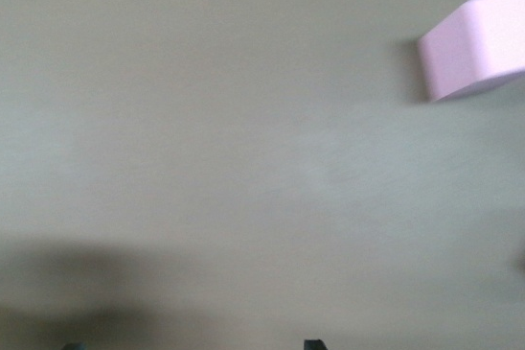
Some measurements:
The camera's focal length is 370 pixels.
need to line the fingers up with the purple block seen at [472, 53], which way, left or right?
right
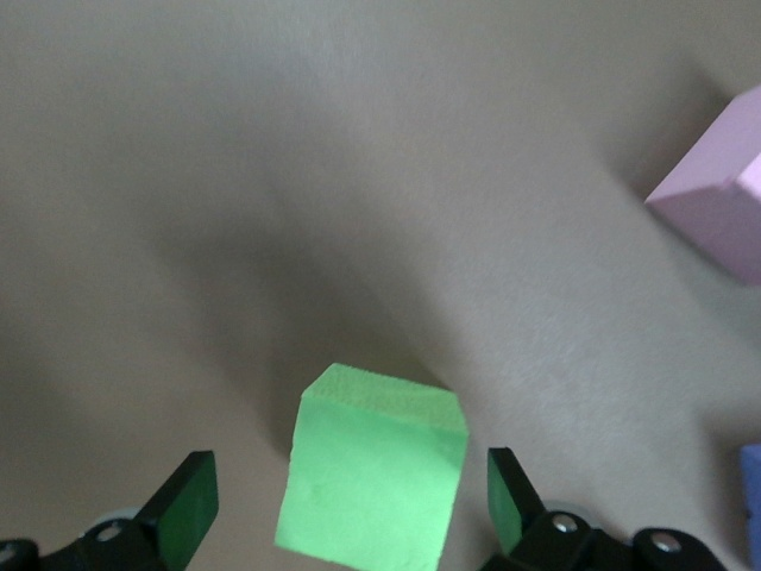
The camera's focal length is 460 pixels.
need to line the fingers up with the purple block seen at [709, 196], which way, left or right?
right
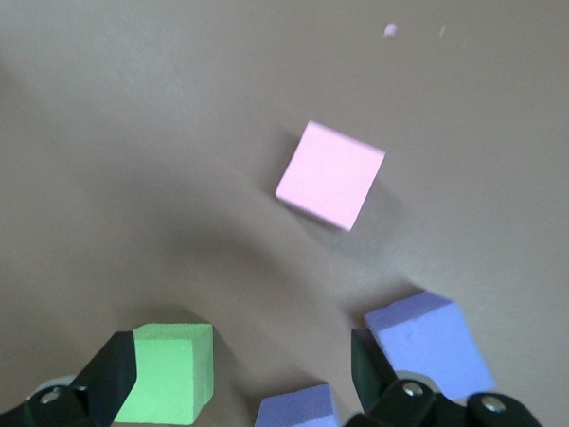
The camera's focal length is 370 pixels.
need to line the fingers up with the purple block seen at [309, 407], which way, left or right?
right
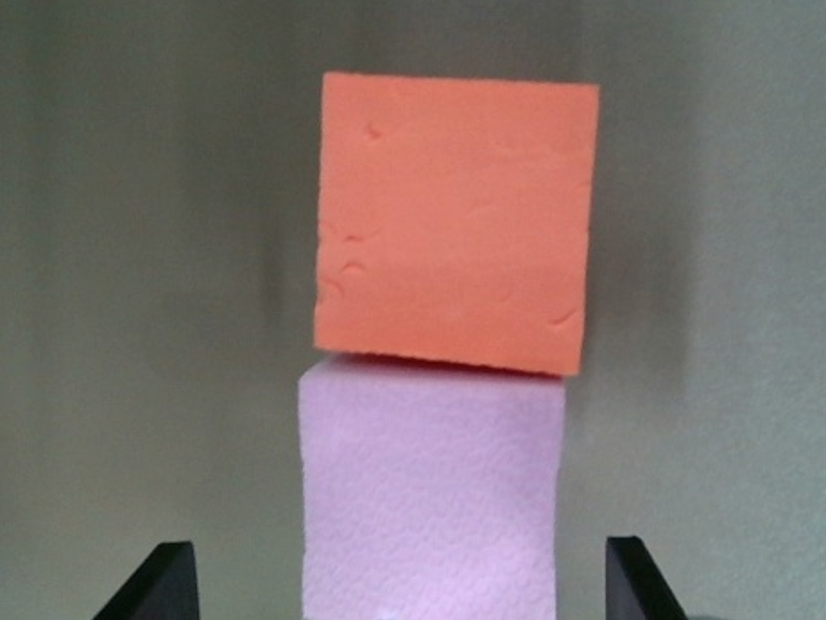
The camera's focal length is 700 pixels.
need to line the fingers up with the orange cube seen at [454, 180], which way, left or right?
right
